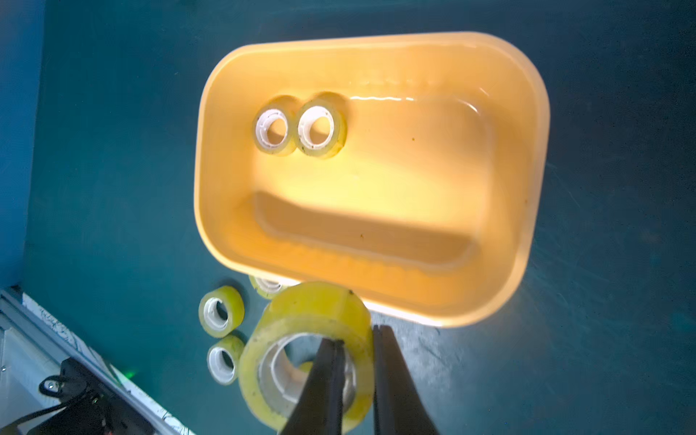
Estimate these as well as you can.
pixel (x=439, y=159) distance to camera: 20.3 centimeters
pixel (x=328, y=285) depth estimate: 8.7 centimeters
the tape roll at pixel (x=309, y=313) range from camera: 7.6 centimeters
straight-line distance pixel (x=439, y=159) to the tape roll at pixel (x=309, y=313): 17.0 centimeters
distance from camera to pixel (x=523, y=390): 19.5 centimeters
